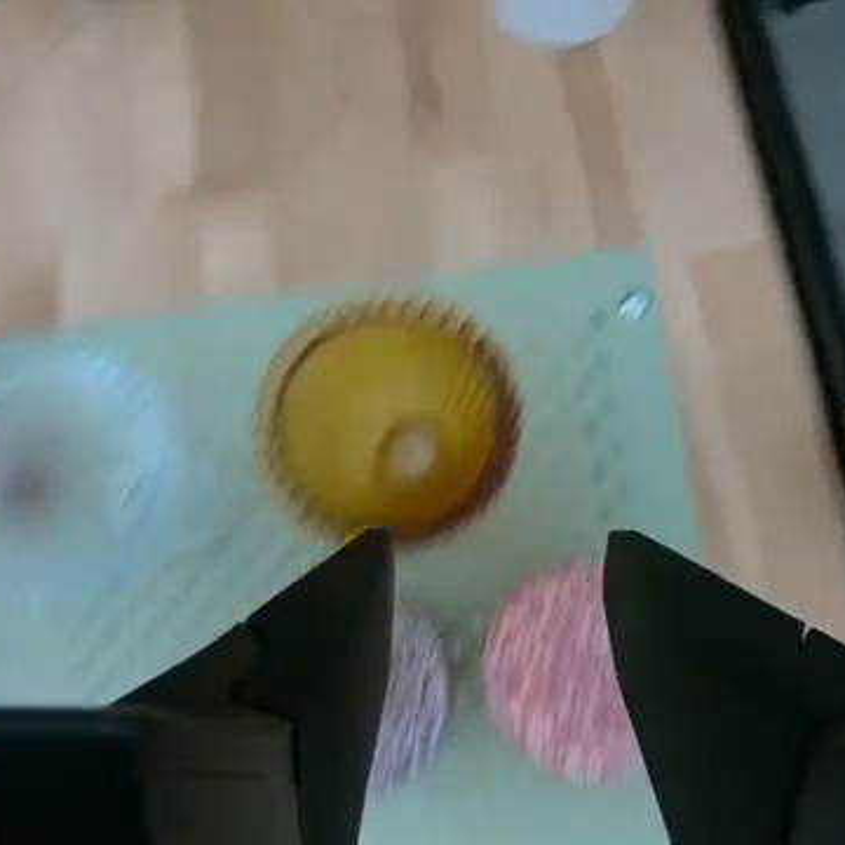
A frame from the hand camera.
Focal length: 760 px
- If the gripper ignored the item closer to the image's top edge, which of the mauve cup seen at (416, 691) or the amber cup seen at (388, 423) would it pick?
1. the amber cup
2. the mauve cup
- 2. the mauve cup
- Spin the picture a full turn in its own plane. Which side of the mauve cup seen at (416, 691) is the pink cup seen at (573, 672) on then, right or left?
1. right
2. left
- 1. right
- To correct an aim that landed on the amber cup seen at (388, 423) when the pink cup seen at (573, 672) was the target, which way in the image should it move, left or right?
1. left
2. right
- 2. right
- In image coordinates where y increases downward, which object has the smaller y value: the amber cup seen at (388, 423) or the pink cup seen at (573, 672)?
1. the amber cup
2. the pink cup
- 1. the amber cup
